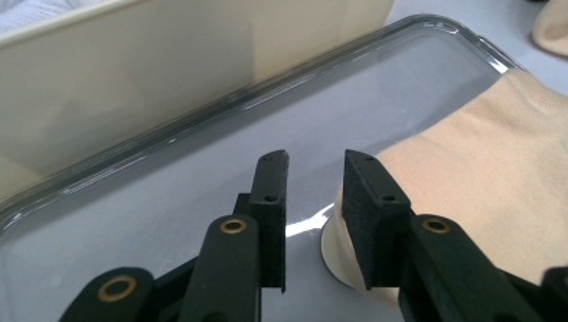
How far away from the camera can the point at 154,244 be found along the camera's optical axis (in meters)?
0.140

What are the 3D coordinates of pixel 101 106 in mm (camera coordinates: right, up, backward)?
(-77, 23, -130)

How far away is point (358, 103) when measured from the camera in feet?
0.588

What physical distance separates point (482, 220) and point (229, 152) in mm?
119

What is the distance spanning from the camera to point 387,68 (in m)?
0.192

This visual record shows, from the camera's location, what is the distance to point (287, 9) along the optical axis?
0.473ft

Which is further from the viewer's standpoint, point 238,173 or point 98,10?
point 238,173

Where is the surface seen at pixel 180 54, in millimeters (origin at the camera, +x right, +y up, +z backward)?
(-43, 45, -131)

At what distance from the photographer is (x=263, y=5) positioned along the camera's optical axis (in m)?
0.134

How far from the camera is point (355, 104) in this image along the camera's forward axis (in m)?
0.179

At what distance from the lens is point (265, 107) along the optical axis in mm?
176

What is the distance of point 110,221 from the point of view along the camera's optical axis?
0.472ft

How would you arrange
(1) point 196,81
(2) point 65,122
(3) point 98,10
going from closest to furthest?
(3) point 98,10 < (2) point 65,122 < (1) point 196,81

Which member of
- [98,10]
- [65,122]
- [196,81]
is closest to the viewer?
[98,10]

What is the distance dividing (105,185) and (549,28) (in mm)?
287

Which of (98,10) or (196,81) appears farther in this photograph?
(196,81)

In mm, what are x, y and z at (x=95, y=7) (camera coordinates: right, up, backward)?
(-60, 49, -98)

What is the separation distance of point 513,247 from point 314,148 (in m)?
0.094

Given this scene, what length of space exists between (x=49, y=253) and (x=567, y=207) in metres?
0.227

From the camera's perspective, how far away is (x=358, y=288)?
0.414 ft

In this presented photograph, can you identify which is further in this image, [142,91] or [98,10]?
[142,91]

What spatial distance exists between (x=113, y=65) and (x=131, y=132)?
4.3cm

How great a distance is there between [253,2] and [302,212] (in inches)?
3.74
